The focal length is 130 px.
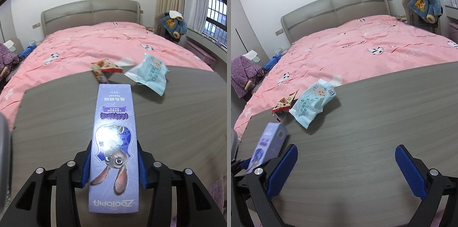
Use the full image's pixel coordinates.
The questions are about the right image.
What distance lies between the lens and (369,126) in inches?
8.54

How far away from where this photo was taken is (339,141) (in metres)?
0.215

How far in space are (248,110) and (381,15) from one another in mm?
2103

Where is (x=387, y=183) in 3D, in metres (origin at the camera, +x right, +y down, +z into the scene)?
(0.057, 0.095, 0.145)

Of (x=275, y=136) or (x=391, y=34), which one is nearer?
(x=275, y=136)

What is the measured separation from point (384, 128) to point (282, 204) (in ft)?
0.733

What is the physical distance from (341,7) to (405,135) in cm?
221.3

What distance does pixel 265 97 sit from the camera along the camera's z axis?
61.2cm

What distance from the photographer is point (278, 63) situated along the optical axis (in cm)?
113.5

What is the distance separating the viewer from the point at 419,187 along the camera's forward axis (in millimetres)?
61

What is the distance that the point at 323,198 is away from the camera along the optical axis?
0.506 feet

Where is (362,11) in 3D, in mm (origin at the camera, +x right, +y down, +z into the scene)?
(284, -1672, 1558)

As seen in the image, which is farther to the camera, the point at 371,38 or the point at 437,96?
the point at 371,38

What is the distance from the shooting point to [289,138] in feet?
0.837

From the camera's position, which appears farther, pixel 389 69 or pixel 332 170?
pixel 389 69

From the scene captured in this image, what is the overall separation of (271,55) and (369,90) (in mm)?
2662

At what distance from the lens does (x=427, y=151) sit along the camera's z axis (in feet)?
0.499
